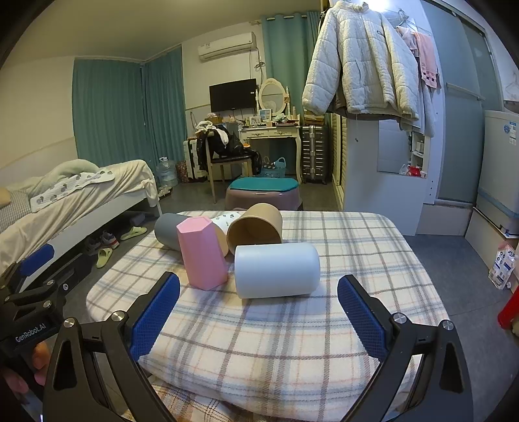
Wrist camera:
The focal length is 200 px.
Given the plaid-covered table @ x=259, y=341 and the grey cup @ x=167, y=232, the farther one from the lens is the grey cup.
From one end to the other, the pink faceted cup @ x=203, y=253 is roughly 10.8 cm.
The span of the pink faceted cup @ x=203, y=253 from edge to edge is 5.7 cm.
